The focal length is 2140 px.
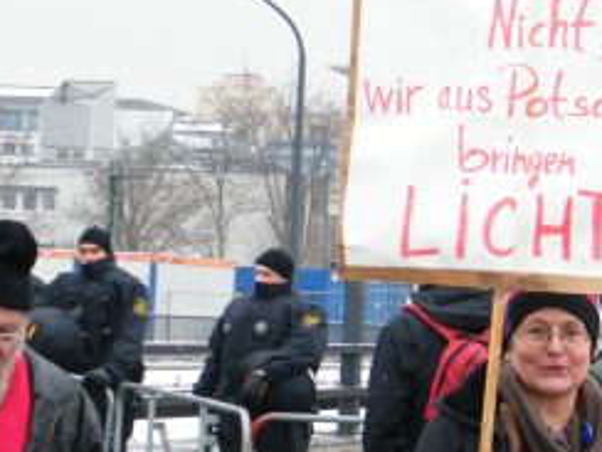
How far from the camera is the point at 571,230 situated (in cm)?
485

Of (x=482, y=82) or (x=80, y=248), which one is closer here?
(x=482, y=82)

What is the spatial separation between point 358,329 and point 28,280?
2087cm

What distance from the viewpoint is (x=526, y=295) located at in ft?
16.0

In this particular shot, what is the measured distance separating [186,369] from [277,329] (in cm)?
2525

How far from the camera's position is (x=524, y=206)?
4840 mm

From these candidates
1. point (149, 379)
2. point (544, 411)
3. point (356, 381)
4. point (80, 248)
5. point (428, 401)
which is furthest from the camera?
point (149, 379)

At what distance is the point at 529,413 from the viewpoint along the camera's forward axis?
4.54 metres

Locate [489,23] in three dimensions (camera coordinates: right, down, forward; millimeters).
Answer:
(434, -465, 4924)

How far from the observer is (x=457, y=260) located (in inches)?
191

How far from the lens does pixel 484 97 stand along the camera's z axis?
16.1 feet

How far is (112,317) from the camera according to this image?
481 inches

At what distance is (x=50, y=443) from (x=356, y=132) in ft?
3.27

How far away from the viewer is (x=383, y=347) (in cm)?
830

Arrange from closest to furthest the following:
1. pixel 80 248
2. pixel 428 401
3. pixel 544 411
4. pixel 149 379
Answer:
pixel 544 411, pixel 428 401, pixel 80 248, pixel 149 379

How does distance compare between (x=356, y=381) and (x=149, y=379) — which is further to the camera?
(x=149, y=379)

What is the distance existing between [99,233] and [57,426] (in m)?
7.32

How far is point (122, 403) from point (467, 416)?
264 inches

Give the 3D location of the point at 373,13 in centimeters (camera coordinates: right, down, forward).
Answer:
(17, -49, 496)

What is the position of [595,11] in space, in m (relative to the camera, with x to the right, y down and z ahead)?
(0.68, -0.50, 4.94)

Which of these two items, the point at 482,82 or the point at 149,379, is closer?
the point at 482,82

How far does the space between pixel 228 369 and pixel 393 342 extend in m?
3.77

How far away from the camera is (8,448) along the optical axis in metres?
4.80
